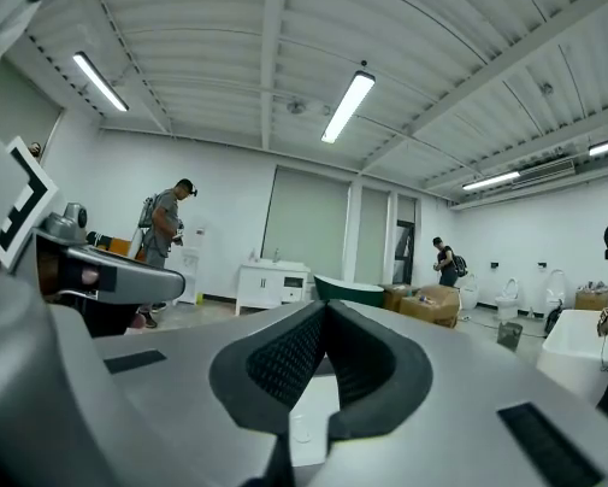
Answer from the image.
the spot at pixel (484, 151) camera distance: 1.9 m
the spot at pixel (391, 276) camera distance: 3.7 m
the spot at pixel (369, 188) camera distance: 3.8 m
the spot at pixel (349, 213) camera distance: 3.6 m
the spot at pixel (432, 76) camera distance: 1.1 m
